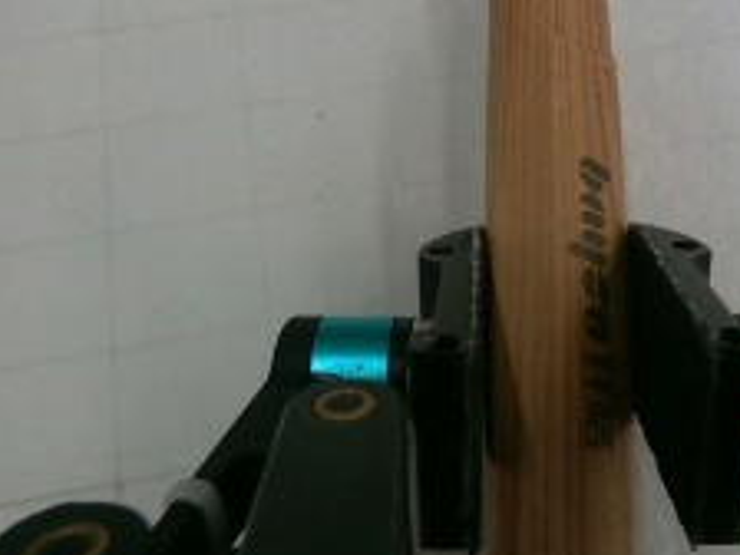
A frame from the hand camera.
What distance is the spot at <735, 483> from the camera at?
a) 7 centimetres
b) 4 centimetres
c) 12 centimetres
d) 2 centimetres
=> a
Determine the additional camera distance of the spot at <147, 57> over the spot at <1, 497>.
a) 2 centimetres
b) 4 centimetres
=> a
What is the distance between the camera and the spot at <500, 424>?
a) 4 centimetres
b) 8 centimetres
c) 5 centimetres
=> b
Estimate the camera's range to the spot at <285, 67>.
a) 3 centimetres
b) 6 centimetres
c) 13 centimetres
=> c
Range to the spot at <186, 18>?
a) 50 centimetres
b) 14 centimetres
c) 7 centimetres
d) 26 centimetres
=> b
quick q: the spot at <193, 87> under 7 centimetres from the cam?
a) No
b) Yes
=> a
